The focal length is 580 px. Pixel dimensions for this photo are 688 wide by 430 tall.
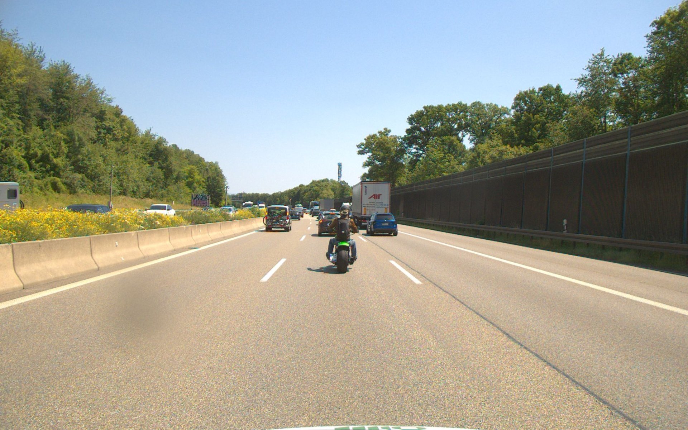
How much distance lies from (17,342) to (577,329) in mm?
6919

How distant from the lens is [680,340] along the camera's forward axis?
706cm

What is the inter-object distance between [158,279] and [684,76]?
7313cm

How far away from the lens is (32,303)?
945 centimetres

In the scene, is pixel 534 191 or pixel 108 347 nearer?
pixel 108 347

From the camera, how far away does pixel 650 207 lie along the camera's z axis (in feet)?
69.6

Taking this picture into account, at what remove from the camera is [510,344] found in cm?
672

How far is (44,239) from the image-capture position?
11963mm

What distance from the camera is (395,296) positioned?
10.6 m

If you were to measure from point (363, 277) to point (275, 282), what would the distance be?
7.32 ft

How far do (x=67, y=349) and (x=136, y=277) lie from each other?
23.0 ft

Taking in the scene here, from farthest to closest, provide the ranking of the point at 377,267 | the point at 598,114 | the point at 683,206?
1. the point at 598,114
2. the point at 683,206
3. the point at 377,267

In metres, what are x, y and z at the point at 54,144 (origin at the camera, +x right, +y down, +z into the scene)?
(-38.05, -8.23, 74.53)

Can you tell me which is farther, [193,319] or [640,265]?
[640,265]

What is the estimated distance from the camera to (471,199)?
47.3 metres

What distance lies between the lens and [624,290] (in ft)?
38.8

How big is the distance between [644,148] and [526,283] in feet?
40.3

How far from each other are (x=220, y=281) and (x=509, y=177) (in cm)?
2879

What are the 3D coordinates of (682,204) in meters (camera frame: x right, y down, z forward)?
(11.11, -0.22, 19.29)

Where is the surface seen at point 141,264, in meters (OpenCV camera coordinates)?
(-5.75, 1.40, 15.96)

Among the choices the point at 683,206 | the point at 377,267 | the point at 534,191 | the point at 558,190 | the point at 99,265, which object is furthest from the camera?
the point at 534,191

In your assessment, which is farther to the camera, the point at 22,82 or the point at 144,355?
the point at 22,82

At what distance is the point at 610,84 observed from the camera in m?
78.1
